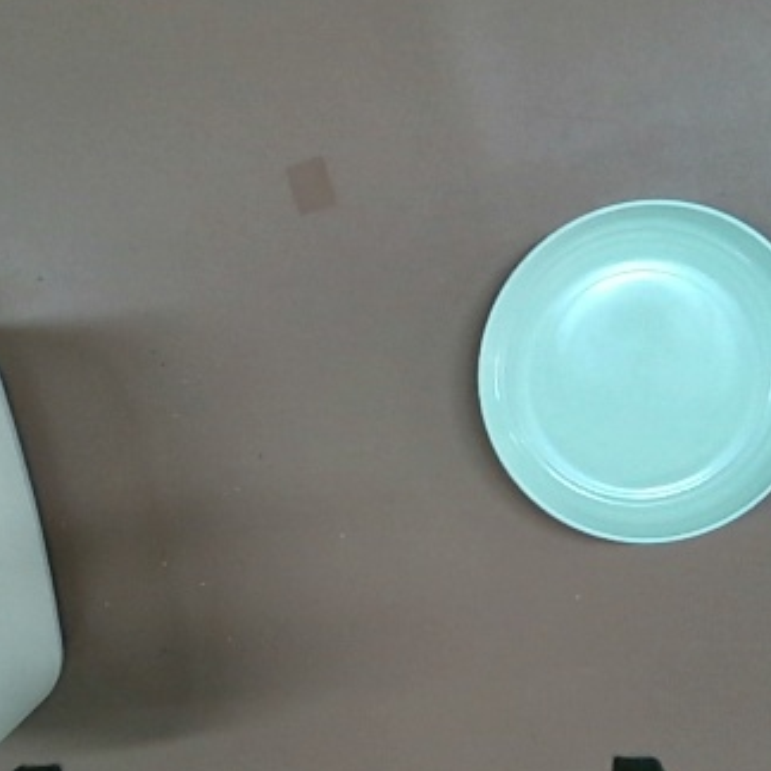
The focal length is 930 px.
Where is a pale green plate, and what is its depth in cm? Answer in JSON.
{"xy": [650, 350], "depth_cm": 54.7}
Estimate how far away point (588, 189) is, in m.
0.54
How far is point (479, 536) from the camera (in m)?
0.57
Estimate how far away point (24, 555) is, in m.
0.54
